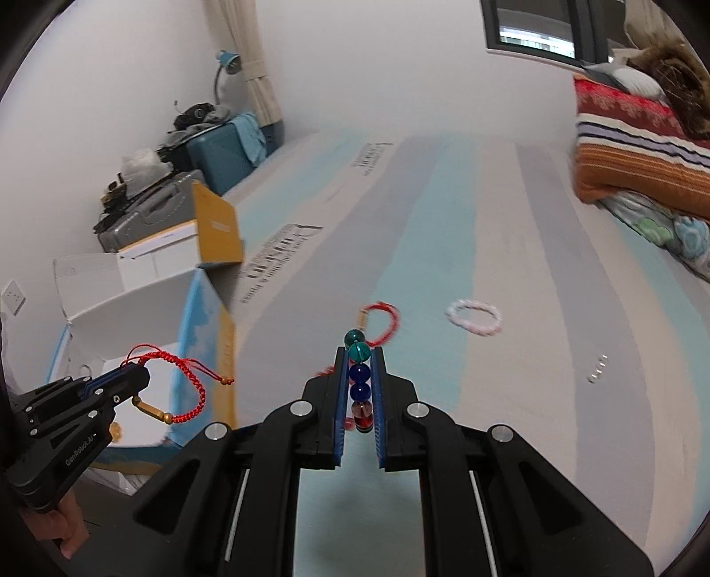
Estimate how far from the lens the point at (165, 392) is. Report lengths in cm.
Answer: Roughly 30.5 cm
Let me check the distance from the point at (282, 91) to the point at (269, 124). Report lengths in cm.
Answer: Roughly 18.7 cm
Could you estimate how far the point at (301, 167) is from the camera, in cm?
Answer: Roughly 90.8 cm
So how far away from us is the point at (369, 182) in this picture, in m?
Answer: Roughly 0.768 m
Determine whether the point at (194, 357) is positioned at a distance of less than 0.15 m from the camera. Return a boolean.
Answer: False
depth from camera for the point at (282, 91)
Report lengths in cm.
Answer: Roughly 101.4 cm
